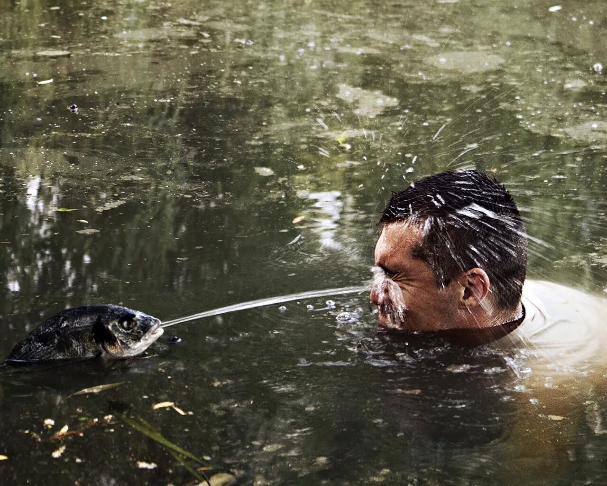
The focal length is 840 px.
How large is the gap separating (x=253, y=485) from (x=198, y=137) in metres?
4.97

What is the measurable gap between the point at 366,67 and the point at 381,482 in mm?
7085

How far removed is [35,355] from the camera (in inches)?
161

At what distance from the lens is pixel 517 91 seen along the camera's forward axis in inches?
353

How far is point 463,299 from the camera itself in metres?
4.55

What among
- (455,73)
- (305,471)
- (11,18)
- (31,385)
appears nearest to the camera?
(305,471)

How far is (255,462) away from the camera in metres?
3.32

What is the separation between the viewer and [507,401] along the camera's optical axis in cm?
391

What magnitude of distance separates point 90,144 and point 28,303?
2950mm

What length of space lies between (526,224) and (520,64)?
4.33 m

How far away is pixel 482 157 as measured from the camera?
730cm

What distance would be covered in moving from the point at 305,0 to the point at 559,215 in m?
7.63

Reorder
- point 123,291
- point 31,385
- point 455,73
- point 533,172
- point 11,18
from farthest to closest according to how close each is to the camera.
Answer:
point 11,18, point 455,73, point 533,172, point 123,291, point 31,385

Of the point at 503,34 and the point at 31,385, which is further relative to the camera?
the point at 503,34

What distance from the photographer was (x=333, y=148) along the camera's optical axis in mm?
7488

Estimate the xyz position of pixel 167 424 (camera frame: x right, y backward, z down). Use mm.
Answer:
(-591, -3639, 785)

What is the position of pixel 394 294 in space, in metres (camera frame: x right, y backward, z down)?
(0.51, -4.66, 0.29)

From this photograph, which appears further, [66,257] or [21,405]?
[66,257]

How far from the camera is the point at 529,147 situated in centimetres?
755

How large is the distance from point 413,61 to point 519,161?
304 cm

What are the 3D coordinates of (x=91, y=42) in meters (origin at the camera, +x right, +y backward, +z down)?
(-2.69, -10.62, -2.54)

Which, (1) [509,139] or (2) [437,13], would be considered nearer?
(1) [509,139]

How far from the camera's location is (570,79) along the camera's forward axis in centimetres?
930
